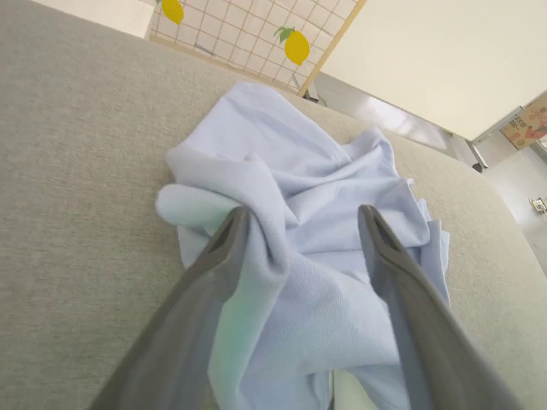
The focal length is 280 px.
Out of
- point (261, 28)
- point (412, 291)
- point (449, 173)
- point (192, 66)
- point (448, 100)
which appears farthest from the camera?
point (448, 100)

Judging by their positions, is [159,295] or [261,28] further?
[261,28]

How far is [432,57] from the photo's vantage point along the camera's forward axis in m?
1.021

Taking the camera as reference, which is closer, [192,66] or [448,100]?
[192,66]

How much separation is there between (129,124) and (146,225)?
9.0 centimetres

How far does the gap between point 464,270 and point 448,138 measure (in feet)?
4.916

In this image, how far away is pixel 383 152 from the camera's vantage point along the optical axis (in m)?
0.345

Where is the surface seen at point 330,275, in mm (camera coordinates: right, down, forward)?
(34, 42, 164)

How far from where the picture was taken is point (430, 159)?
18.86 inches

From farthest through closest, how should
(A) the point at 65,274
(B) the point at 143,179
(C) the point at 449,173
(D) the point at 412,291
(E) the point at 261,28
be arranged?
(E) the point at 261,28 > (C) the point at 449,173 > (B) the point at 143,179 > (A) the point at 65,274 > (D) the point at 412,291

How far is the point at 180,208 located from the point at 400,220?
0.232 m

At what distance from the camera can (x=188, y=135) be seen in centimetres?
24.4

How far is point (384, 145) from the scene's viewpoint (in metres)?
0.349

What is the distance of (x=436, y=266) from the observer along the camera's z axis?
0.875ft

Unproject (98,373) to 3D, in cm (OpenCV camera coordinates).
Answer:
(-9.2, 8.8, 15.1)

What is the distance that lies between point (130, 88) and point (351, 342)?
0.264 meters

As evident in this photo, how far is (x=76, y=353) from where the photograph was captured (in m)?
0.150

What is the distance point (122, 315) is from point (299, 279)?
0.105 meters

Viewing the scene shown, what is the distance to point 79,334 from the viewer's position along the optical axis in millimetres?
154

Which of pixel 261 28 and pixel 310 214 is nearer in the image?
pixel 310 214

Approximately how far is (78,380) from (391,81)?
50.67 inches

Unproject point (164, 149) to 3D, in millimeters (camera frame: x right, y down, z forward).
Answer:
(-88, -46, 230)

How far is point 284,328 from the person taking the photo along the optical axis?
0.153 meters
